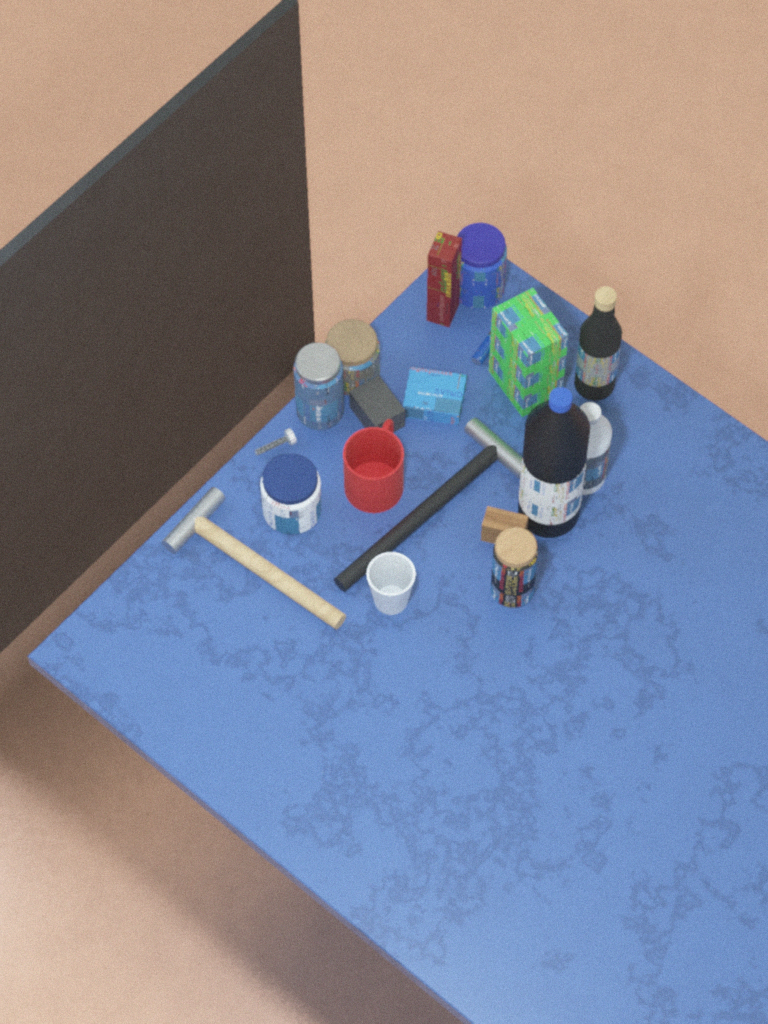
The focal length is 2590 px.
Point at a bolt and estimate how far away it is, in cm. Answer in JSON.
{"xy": [273, 444], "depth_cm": 372.7}
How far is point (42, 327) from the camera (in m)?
3.792
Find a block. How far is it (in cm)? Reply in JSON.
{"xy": [500, 523], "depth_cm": 363.0}
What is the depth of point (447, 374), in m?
3.767
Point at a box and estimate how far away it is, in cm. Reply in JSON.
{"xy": [434, 395], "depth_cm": 375.0}
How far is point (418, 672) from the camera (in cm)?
357.0
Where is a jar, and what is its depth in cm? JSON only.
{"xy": [355, 351], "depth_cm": 371.1}
